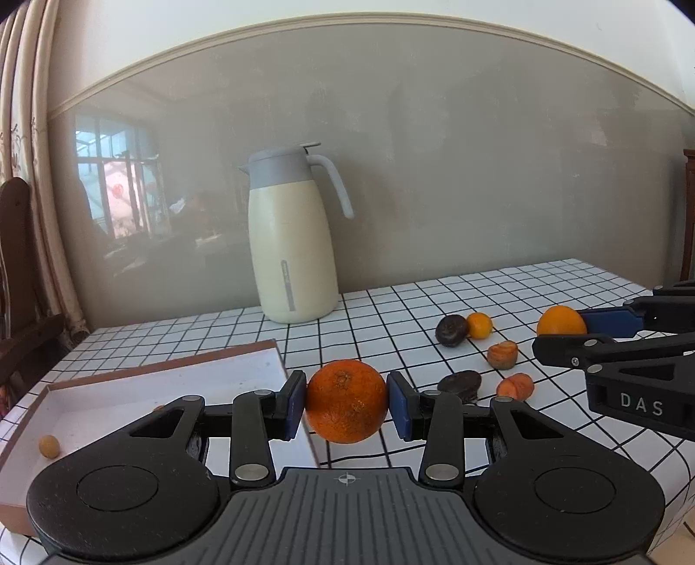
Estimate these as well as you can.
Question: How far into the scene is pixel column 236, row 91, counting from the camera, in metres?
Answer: about 0.51 m

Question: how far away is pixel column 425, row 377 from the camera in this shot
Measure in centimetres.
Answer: about 34 cm

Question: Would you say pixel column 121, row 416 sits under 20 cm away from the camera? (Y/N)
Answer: N

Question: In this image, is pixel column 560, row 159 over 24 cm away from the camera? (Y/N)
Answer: Y

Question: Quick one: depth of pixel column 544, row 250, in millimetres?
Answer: about 664 mm

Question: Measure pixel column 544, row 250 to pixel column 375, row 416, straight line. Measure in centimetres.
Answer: about 72 cm

